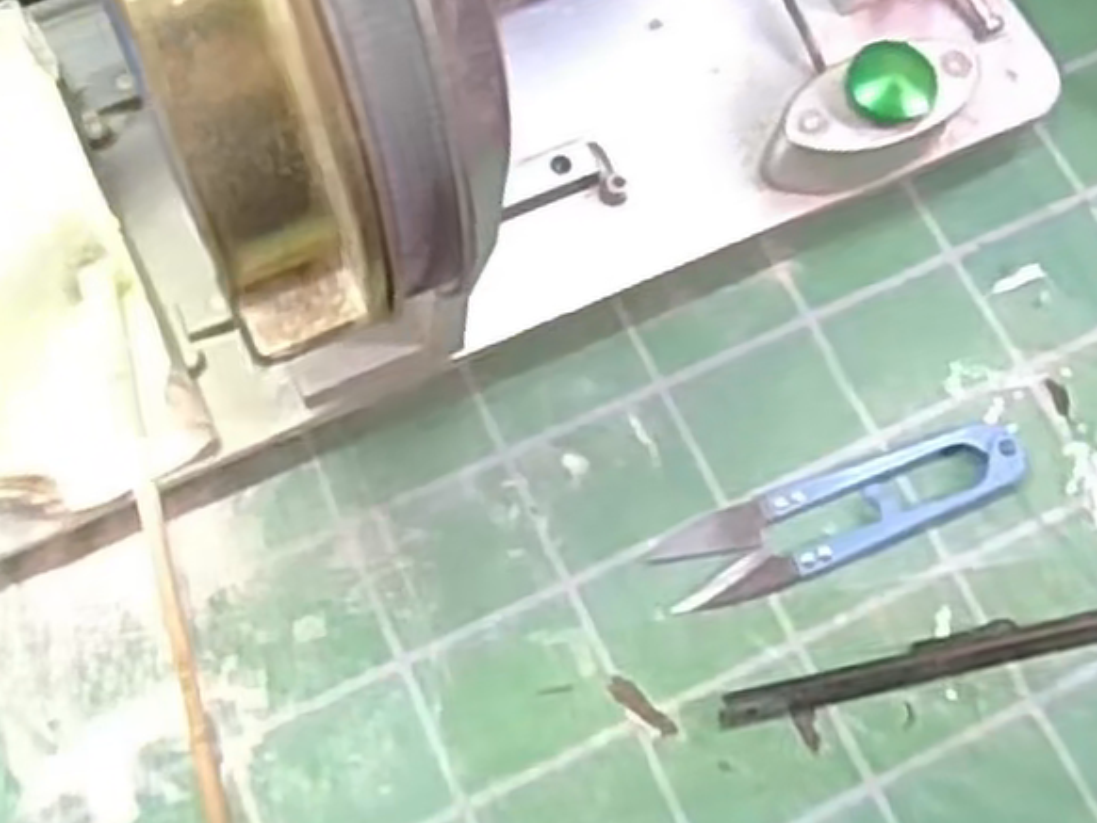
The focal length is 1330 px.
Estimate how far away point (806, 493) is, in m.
0.352
